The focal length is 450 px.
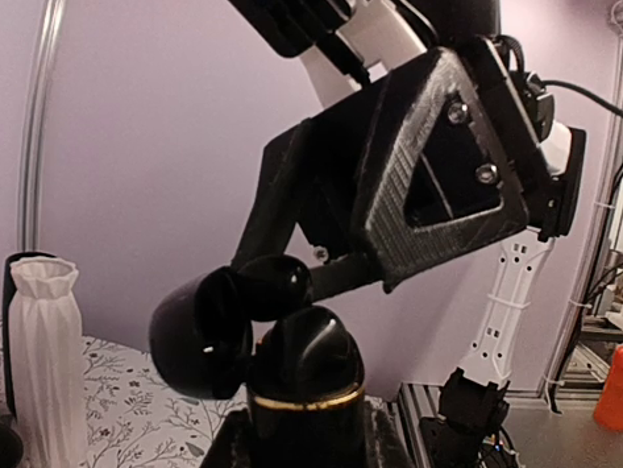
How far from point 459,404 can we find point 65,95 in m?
0.80

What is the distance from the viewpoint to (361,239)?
8.9 centimetres

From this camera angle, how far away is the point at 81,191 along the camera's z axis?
0.73m

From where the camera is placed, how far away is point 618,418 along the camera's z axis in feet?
2.10

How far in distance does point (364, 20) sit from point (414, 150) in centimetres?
7.6

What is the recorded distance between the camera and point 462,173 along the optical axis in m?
0.13

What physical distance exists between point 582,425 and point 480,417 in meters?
0.35

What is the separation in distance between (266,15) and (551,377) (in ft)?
2.75

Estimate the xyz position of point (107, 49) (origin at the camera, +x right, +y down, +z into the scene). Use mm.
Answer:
(-356, -316, 679)

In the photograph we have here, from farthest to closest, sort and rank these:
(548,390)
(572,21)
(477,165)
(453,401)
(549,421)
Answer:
(548,390), (549,421), (572,21), (453,401), (477,165)

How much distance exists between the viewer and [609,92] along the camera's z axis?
2.125 feet

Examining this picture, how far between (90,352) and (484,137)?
0.73 m

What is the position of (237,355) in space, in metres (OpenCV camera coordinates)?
(-0.013, 0.022, 0.078)

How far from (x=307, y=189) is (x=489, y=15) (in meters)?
0.14

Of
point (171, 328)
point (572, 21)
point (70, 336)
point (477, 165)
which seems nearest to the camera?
point (171, 328)

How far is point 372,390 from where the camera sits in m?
0.78

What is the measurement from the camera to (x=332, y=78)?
0.547ft

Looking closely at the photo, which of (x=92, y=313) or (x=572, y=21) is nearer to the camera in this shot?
(x=572, y=21)

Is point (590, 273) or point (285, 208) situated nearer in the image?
point (285, 208)

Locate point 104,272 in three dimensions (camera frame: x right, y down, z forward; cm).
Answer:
(-37.6, 7.4, 75.9)

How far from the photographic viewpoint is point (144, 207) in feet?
2.40

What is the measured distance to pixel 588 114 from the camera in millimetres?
660

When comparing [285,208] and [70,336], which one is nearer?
[285,208]
